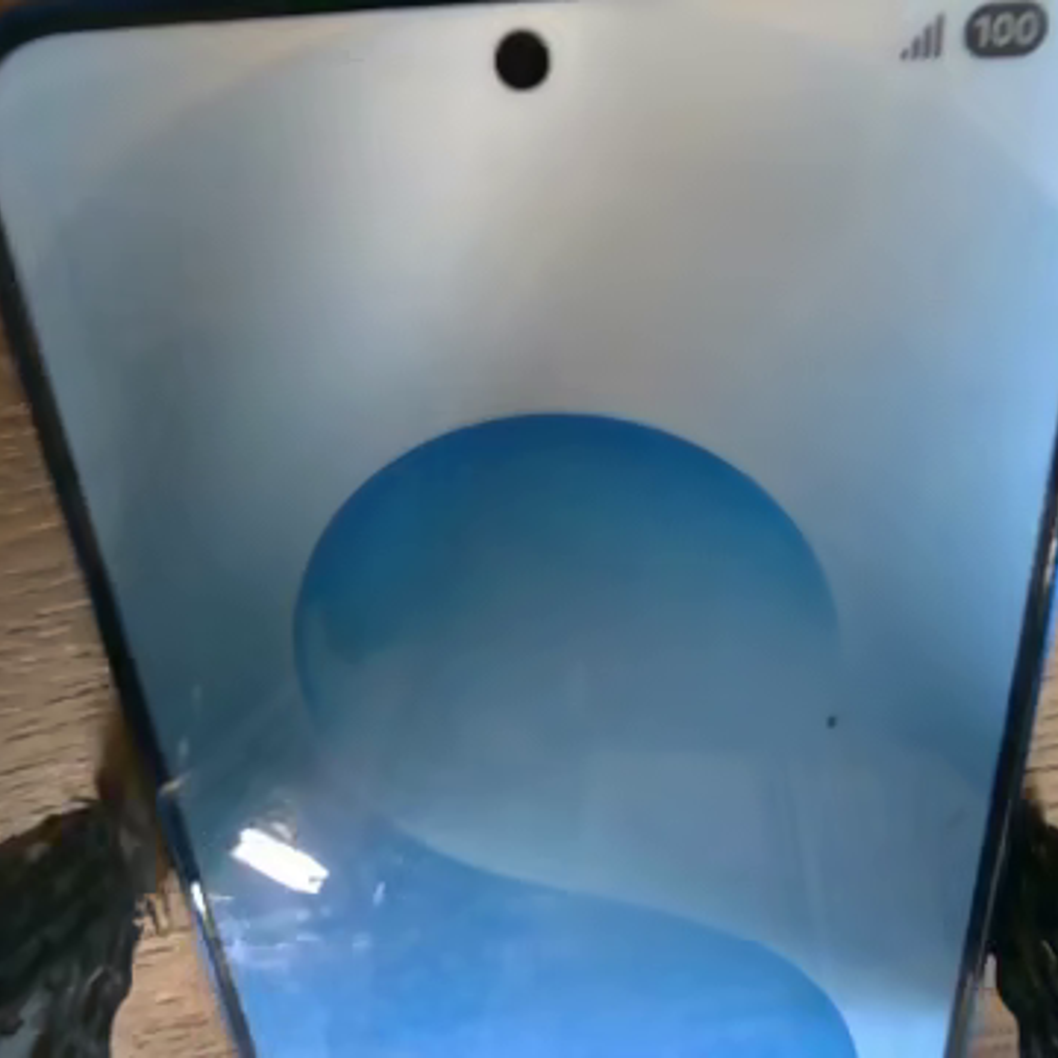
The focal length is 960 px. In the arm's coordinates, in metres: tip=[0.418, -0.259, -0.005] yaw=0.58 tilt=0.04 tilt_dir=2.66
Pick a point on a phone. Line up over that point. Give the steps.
Phone: pixel (556, 312)
Going straight down, the gripper lands at: (571, 868)
Error right in the picture ≈ -0.002 m
Error up in the picture ≈ 0.055 m
Picture right, in the arm's axes = (cos(yaw), sin(yaw)) = (cos(0.58), sin(0.58)) = (0.836, 0.548)
Picture up, in the arm's axes = (-sin(yaw), cos(yaw)) = (-0.548, 0.836)
Move = error right * picture right + error up * picture up = -0.002 * (0.836, 0.548) + 0.055 * (-0.548, 0.836) = (-0.032, 0.045) m
Target = tip + move = (0.418, -0.259) + (-0.032, 0.045) = (0.386, -0.214) m
Length of the move = sqrt((-0.032)^2 + 0.045^2) = 0.055 m
Lined up before the move (within 0.02 m)? 0.055 >= 0.02, so no
